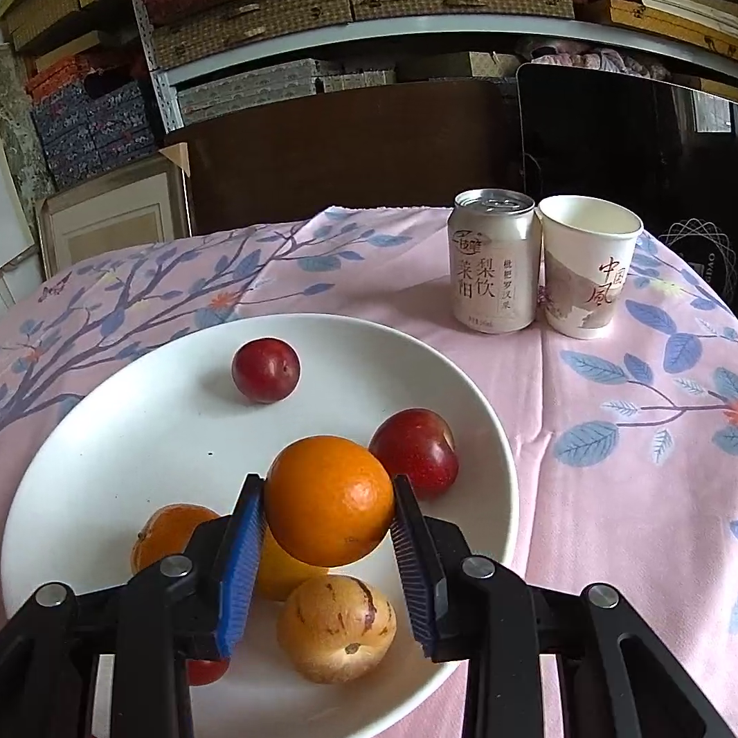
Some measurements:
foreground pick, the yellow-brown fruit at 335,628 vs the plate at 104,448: yellow-brown fruit
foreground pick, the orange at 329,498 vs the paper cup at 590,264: orange
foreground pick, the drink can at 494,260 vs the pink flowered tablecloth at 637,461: pink flowered tablecloth
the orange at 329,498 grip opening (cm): 3.3
